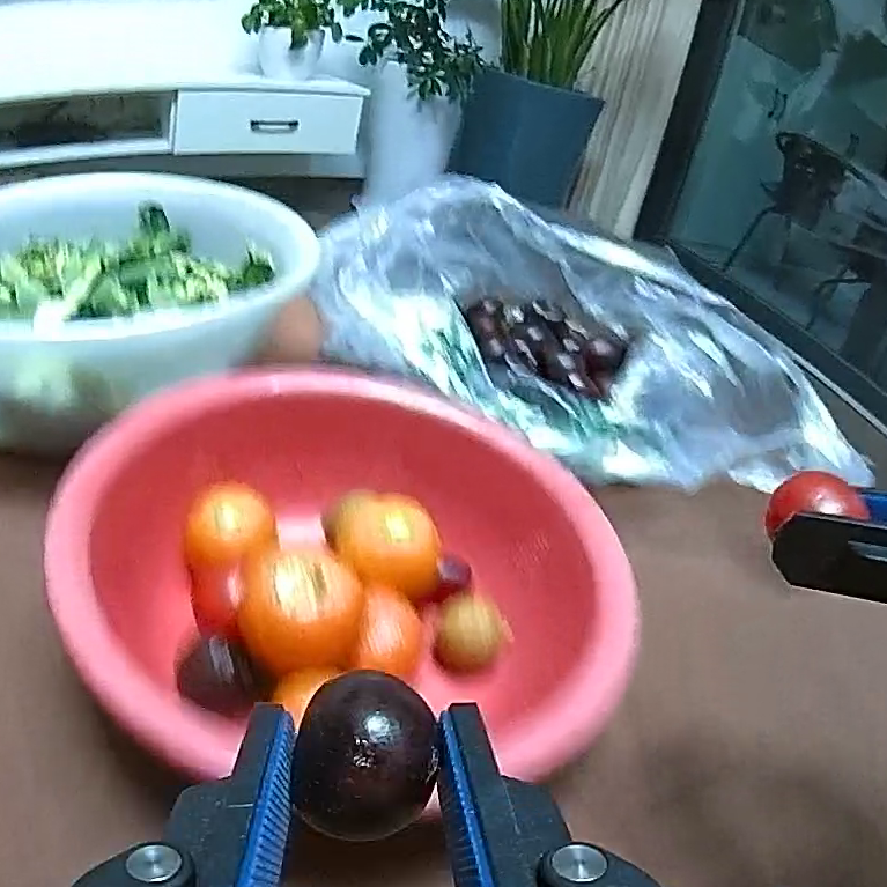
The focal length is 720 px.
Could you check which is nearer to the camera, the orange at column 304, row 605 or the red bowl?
The orange is nearer.
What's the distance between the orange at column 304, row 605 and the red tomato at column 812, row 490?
Estimated: 14.9 cm.
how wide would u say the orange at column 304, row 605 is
Approximately 3.8 cm.
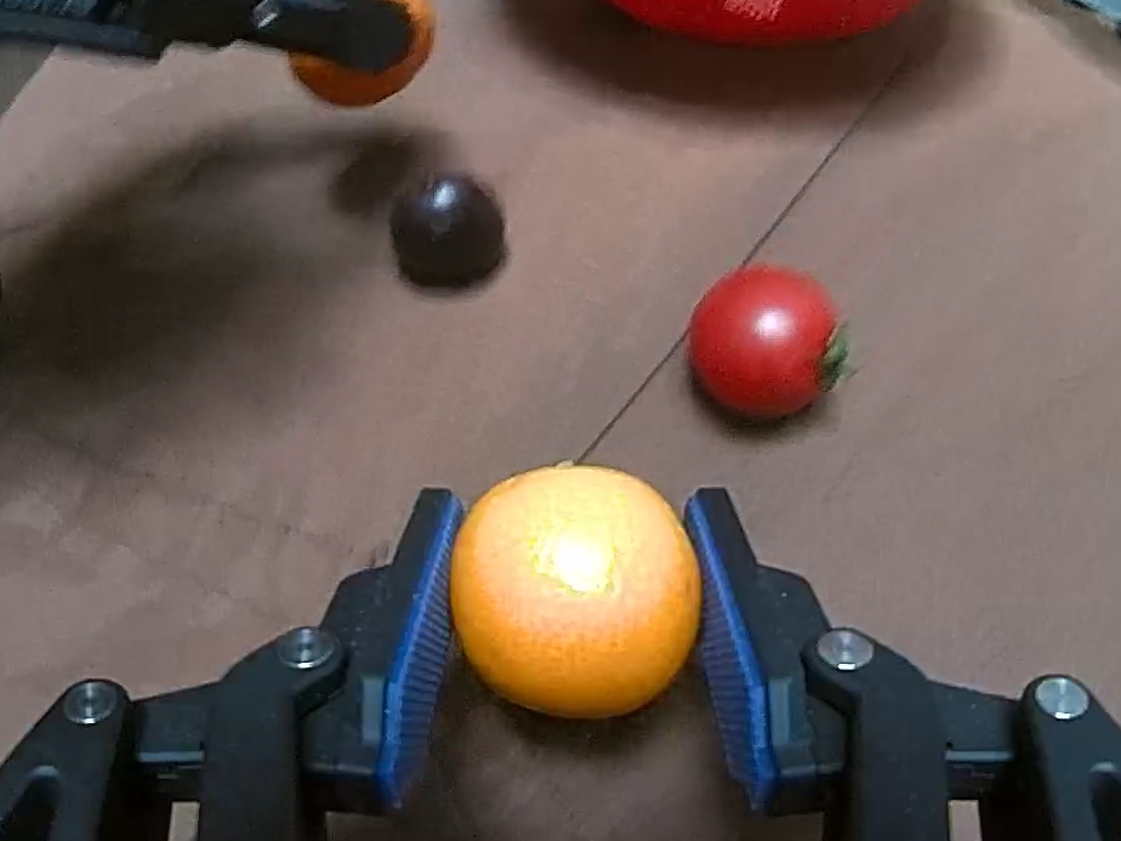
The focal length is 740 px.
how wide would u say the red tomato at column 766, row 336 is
Approximately 3.2 cm.
